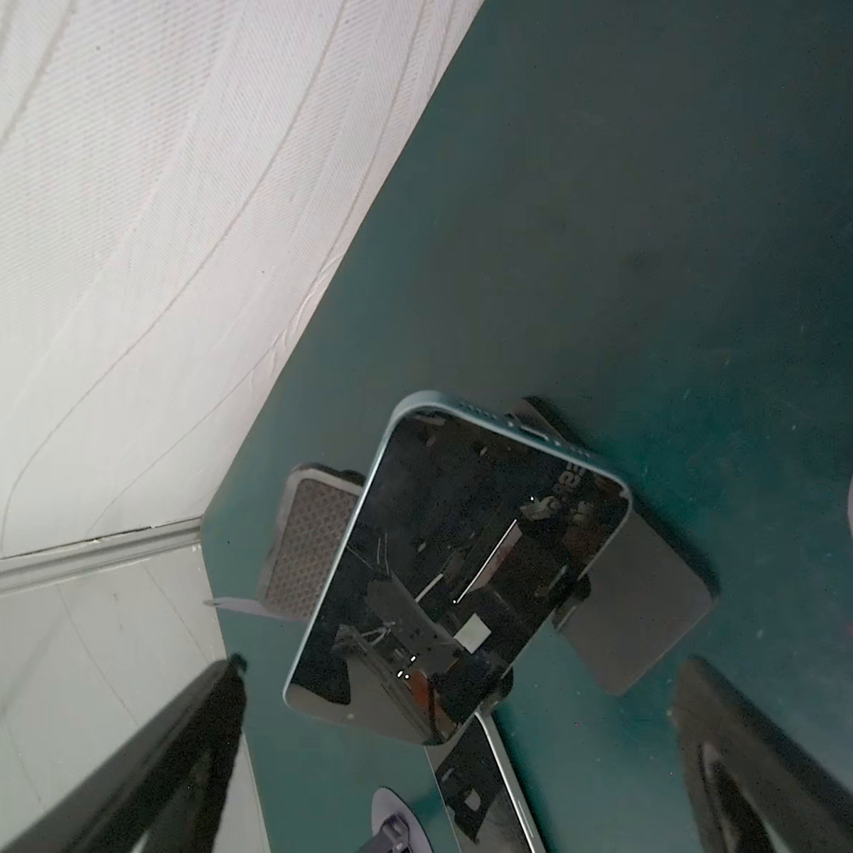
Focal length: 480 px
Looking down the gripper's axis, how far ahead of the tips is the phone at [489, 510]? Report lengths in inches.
1.8in

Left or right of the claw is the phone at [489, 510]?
right

